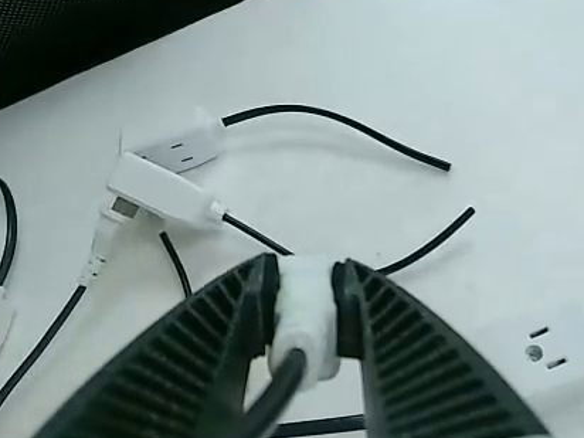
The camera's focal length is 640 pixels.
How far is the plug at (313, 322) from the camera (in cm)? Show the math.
True size: about 1.2 cm
Edges: (275, 325), (336, 321)
Apparent size = sqrt((336 - 275)^2 + (325 - 321)^2) = 61 px
Depth = focal length * true size / apparent size = 640 * 1.2 / 61 = 12.6 cm
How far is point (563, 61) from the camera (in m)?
0.32
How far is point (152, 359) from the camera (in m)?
0.10
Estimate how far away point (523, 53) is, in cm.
33.0
